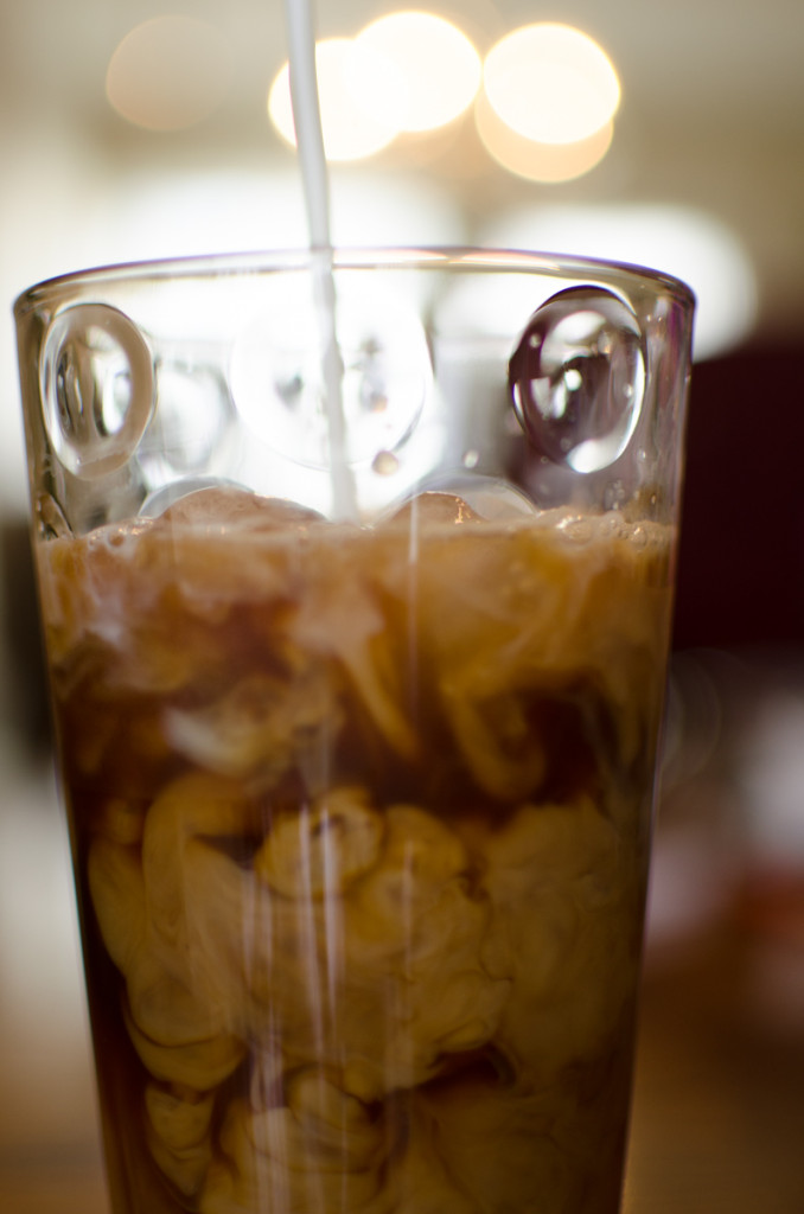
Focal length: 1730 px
[request] How long is the glass rim from one end to the other? Reply in plain English.
[reply] The length of the glass rim is about 83 mm.
[request] Tell me how far into the scene the glass rim sits, measured from the camera. Reply in plain English.
[reply] In camera coordinates, the glass rim has a depth of 214 mm.
